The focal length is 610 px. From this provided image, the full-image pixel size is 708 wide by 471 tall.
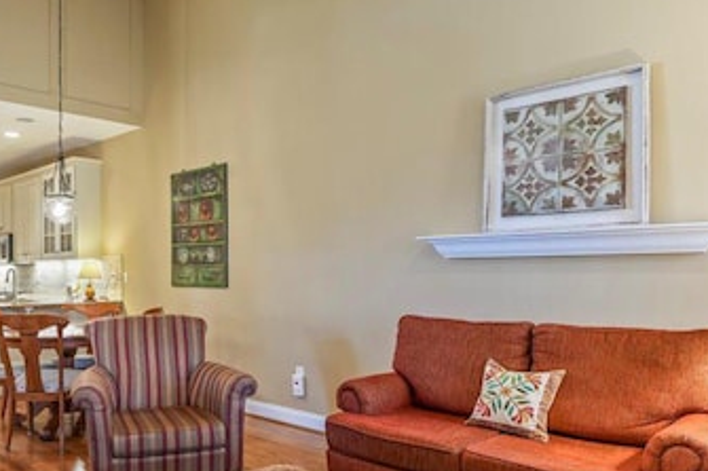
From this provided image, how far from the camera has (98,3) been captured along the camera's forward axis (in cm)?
527

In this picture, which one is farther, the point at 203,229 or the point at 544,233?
the point at 203,229

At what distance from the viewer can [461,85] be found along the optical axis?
388 cm

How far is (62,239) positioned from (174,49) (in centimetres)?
253

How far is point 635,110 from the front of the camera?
10.9ft

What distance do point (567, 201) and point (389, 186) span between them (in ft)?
3.60

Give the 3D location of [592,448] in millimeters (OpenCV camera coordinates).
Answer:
(941, 877, 2750)

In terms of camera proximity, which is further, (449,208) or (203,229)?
(203,229)

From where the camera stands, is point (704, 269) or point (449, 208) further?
point (449, 208)

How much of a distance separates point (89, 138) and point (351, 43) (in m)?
3.28

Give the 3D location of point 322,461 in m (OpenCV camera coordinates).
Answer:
(-0.22, 1.39, 3.80)

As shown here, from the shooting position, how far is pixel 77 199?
6.03 metres

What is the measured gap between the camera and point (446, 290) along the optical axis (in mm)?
3906

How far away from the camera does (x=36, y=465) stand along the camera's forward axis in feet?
11.1

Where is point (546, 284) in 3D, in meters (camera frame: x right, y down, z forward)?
(1.00, 0.27, 3.61)

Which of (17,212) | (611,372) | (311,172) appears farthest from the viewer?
(17,212)

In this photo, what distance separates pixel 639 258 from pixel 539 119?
0.86 m

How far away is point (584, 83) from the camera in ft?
11.3

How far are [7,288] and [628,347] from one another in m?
7.83

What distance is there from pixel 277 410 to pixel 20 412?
7.04ft

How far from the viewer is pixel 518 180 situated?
361 cm

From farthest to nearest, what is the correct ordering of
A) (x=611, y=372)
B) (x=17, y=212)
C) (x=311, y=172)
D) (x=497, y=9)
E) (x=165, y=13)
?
(x=17, y=212), (x=165, y=13), (x=311, y=172), (x=497, y=9), (x=611, y=372)

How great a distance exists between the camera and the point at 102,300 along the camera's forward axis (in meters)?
5.98
